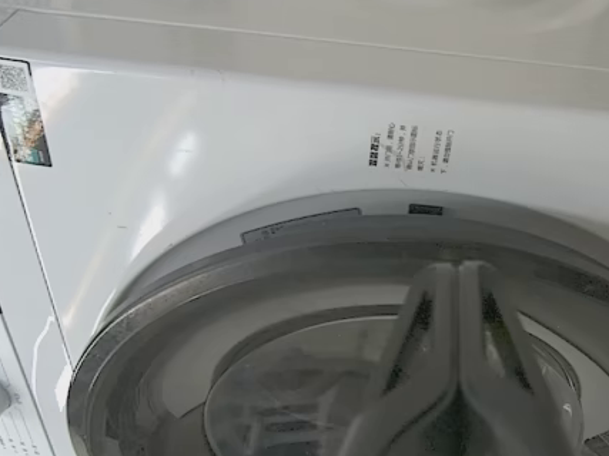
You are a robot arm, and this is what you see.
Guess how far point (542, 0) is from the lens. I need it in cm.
49 centimeters.

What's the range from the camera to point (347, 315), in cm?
49 centimeters.

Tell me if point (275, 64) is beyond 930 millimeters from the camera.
No.

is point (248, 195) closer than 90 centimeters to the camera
Yes.

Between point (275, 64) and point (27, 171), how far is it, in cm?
17 centimeters.

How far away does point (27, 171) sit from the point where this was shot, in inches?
18 inches.

